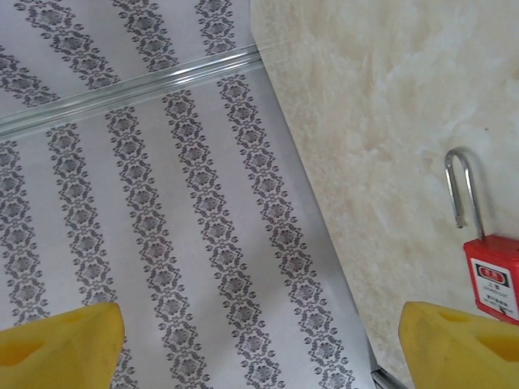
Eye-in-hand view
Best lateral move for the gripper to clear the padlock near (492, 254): left.
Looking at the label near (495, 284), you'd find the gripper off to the left in this shot.
